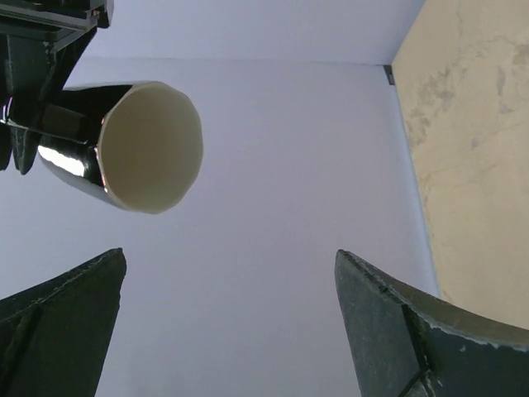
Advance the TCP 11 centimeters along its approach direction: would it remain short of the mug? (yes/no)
no
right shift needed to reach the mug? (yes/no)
no
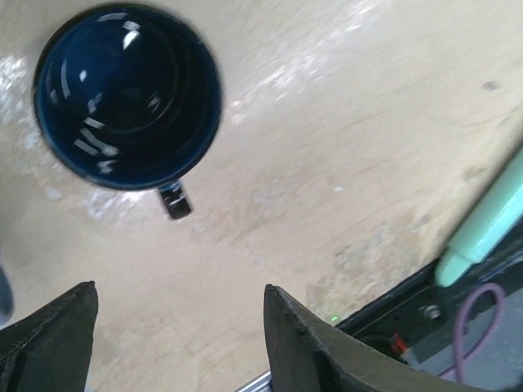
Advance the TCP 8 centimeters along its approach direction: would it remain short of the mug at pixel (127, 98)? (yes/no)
yes
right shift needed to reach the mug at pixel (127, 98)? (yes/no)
no
